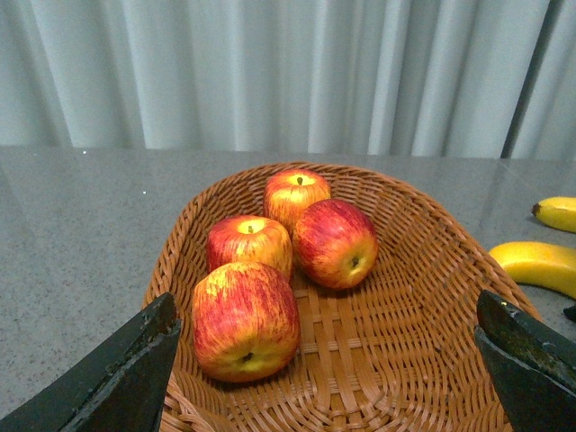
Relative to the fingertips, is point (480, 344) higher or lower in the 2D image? lower
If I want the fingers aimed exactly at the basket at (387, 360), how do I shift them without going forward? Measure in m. right: 0.061 meters; down: 0.139 meters
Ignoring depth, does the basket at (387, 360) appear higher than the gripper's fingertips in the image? no
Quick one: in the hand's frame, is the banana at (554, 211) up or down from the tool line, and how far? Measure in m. down: 0.130 meters
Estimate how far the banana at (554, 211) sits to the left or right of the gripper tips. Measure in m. right: 0.306 meters
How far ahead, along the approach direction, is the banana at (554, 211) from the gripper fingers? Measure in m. 0.290 meters
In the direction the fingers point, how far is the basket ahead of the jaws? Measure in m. 0.090 meters
